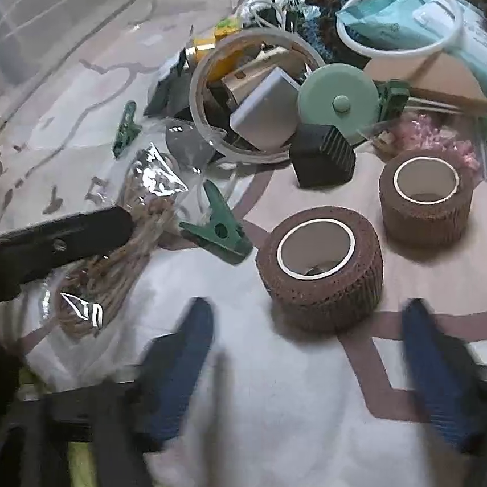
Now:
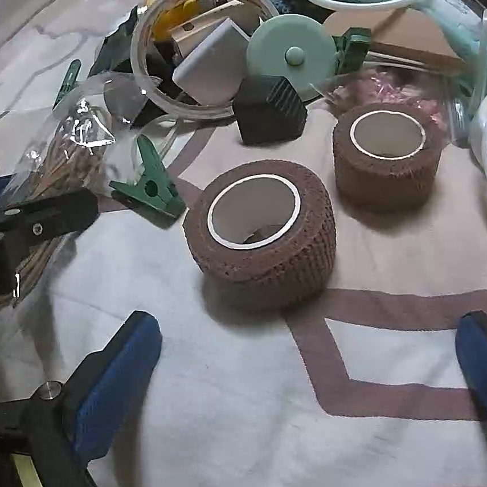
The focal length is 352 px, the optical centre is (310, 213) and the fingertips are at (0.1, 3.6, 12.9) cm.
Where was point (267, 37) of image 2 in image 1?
[315, 87]
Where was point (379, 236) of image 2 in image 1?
[419, 266]
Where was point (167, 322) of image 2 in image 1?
[240, 343]
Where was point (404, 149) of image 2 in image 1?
[440, 193]
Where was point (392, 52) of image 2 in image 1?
[428, 97]
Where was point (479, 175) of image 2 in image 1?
out of view
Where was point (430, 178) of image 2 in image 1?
[464, 217]
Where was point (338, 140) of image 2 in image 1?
[384, 189]
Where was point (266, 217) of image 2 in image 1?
[325, 253]
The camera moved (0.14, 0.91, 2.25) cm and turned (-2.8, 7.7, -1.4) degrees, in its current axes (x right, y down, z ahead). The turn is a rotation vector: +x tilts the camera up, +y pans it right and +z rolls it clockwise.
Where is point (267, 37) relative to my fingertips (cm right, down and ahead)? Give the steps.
In image 1: (315, 87)
Lens distortion: too large to triangulate
Estimated depth ≈ 16.4 cm
Right of the camera ≈ -2.2 cm
Down from the camera ≈ -9.1 cm
From the fingertips = (right, down, depth) - fingertips = (-2.2, -9.1, 16.4) - (0.1, 3.6, 12.9) = (-2.3, -12.7, 3.5) cm
Would closing now pinch that exact spot? no
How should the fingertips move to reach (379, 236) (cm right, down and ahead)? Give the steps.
In image 1: (419, 266)
Lens distortion: too large to triangulate
Estimated depth ≈ 12.4 cm
Right of the camera = (x - centre x) * depth / focal length = (379 - 310) * 12.4 / 352 = 2.4 cm
Down from the camera = (y - centre y) * depth / focal length = (236 - 213) * 12.4 / 352 = 0.8 cm
From the fingertips = (right, down, depth) - fingertips = (2.4, 0.8, 12.4) - (0.1, 3.6, 12.9) = (2.3, -2.8, -0.5) cm
Would closing now pinch that exact spot? no
